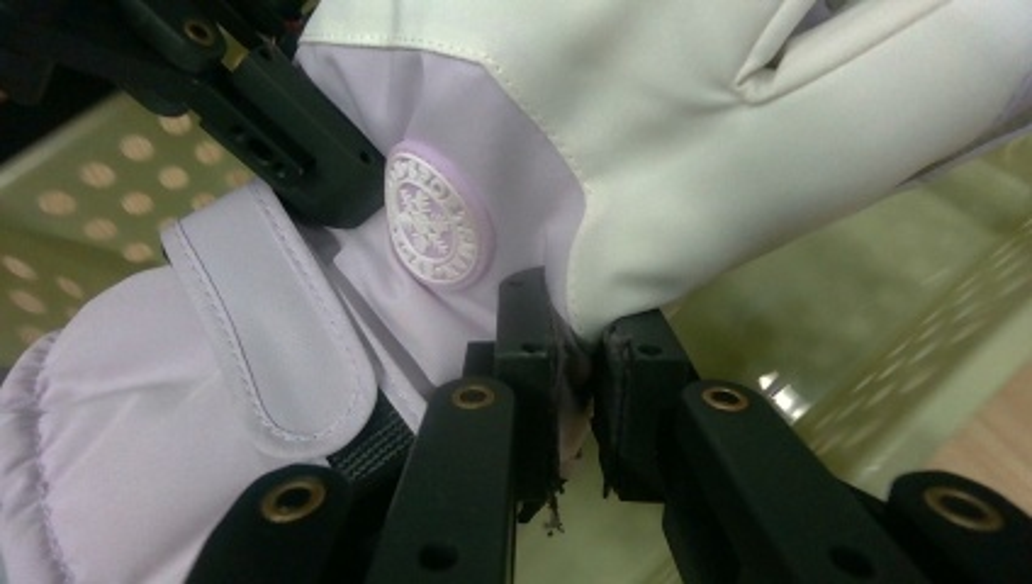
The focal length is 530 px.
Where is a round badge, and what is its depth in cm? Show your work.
Location: (434, 220)
Edge pixels: (391, 154), (469, 284)
Size in the image = sqrt((469 - 391)^2 + (284 - 154)^2) = 152 px
True size: about 2.6 cm
Distance = focal length * true size / size in the image = 530 * 2.6 / 152 = 9.1 cm
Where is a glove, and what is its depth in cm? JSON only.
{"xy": [621, 139], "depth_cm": 7.9}
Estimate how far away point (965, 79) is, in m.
0.061
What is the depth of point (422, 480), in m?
0.053
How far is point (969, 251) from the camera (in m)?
0.172
